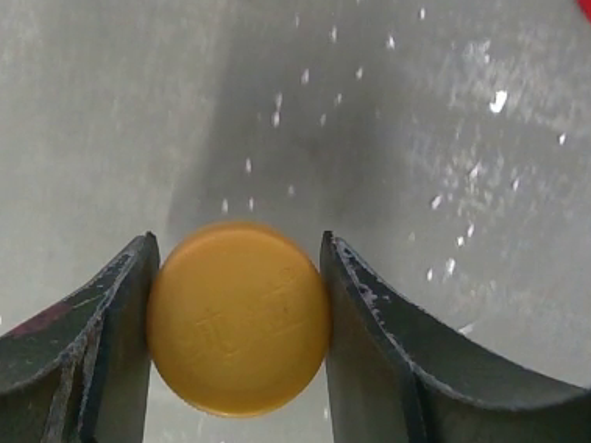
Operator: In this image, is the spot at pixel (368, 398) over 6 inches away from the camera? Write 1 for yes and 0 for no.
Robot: 0
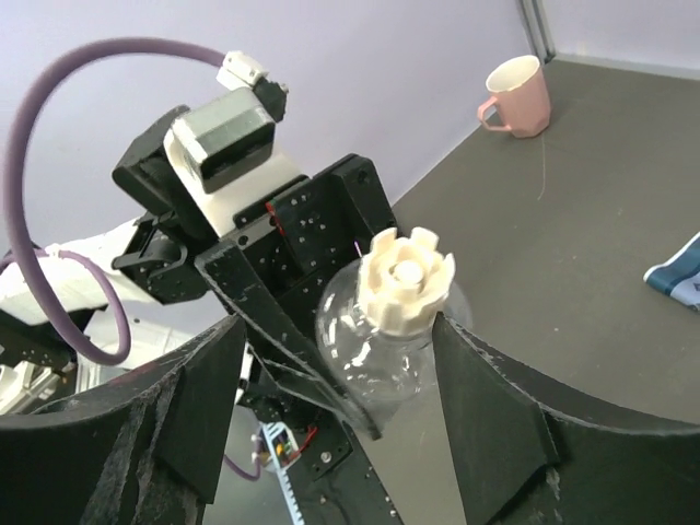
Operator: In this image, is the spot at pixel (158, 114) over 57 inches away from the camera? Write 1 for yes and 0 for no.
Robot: 0
